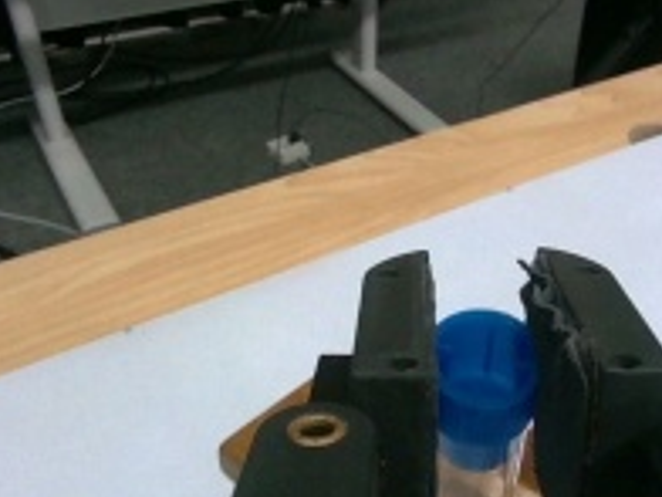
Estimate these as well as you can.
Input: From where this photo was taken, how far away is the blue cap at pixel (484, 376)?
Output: 8.6cm from the camera.
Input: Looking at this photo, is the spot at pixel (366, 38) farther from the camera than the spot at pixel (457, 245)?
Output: Yep
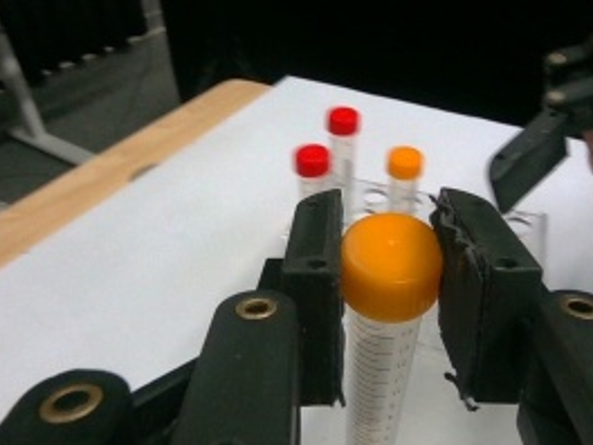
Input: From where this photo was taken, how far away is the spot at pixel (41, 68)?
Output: 221.8cm from the camera.
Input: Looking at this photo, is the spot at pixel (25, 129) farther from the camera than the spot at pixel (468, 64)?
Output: Yep
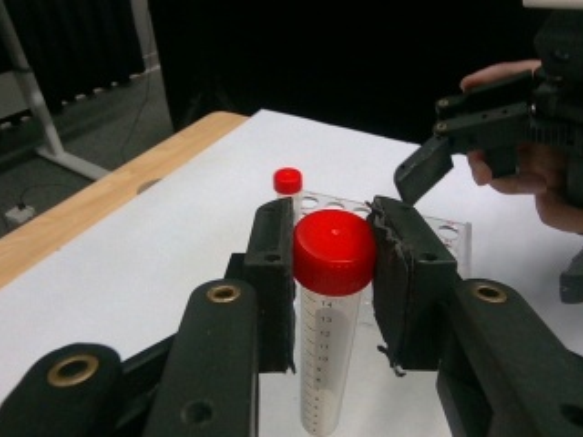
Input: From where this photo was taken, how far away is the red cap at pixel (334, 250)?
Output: 9.1cm from the camera.
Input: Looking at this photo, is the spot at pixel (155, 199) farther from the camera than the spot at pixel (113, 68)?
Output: Nope
